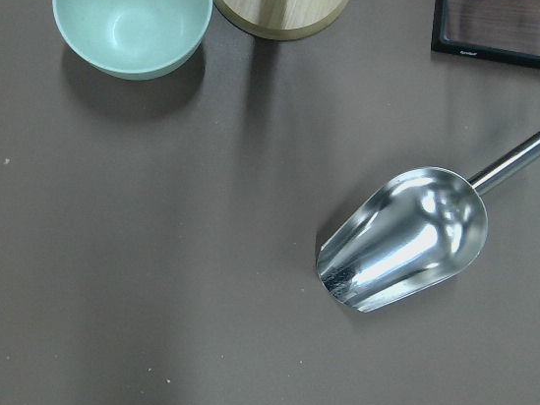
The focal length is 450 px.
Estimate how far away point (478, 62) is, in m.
0.452
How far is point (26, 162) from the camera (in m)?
0.418
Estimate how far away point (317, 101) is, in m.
0.439
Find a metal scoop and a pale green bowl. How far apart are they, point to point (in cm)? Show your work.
Metal scoop: pixel (417, 231), depth ≈ 40.3 cm
Pale green bowl: pixel (136, 27), depth ≈ 42.8 cm
Difference in the image plane ≈ 31.8 cm
Depth difference = 42.8 - 40.3 = 2.5 cm
Total distance = sqrt(difference in the image plane^2 + depth difference^2) = sqrt(31.8^2 + 2.5^2) = 31.9 cm
